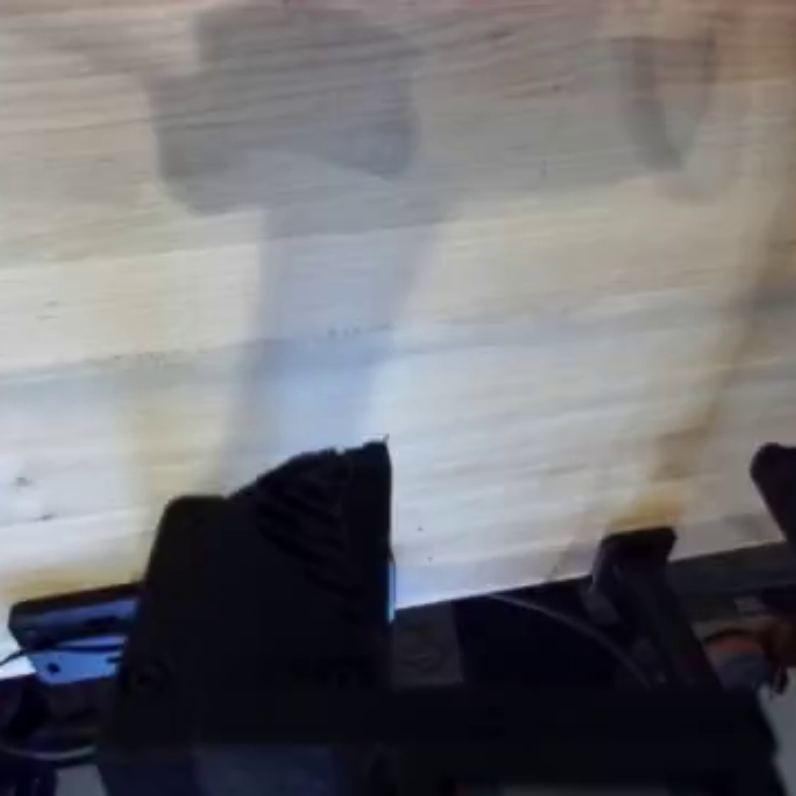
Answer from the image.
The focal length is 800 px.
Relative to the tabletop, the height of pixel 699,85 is 0.000 meters.
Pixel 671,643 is 0.064 meters above the tabletop.
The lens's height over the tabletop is 0.259 meters.
